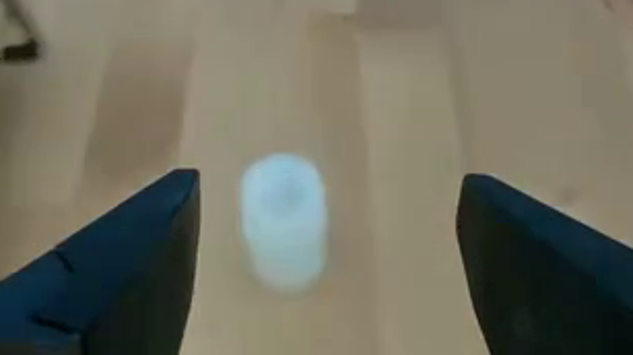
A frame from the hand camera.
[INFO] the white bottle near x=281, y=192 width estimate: 3cm.
